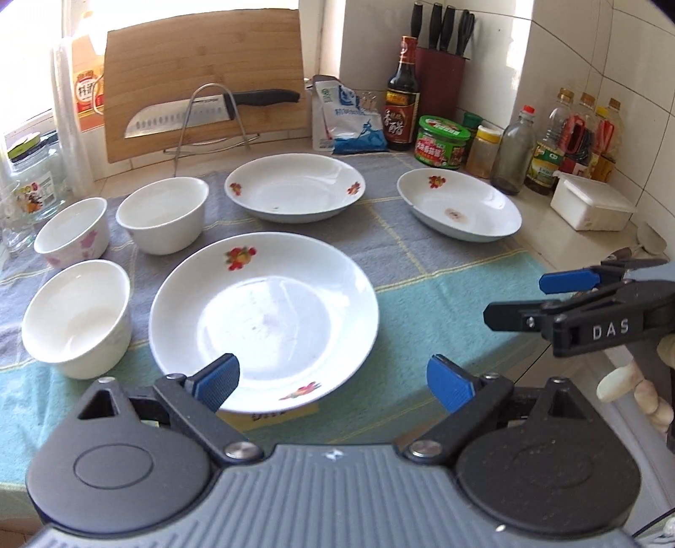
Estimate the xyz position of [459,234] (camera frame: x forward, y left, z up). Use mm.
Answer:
(345, -146, 55)

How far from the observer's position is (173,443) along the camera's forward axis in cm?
5.7

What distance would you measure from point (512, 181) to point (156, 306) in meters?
0.574

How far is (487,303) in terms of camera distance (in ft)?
0.979

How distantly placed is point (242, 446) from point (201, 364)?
0.174 metres

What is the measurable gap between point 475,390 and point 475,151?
1.872 ft

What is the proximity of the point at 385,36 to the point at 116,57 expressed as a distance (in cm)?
52.6

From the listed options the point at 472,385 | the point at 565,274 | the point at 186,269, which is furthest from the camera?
the point at 186,269

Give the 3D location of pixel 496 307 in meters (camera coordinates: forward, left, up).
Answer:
(0.172, -0.098, -0.016)

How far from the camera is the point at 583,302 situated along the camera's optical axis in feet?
0.416

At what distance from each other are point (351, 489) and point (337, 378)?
150mm

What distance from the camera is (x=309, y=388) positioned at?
0.201m

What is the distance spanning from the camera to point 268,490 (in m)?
0.049

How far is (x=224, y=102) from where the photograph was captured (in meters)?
0.430

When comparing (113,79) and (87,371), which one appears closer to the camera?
(87,371)

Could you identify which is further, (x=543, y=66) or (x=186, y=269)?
(x=543, y=66)

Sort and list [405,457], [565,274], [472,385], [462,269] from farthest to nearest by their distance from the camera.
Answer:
1. [462,269]
2. [565,274]
3. [472,385]
4. [405,457]

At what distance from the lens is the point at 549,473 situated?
0.142 ft

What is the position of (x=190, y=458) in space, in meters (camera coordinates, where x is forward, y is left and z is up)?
(0.054, 0.030, -0.037)

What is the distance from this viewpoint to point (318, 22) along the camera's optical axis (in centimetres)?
52.6

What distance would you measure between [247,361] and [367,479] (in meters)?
0.192

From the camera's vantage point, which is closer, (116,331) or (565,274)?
(116,331)

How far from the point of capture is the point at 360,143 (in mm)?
545
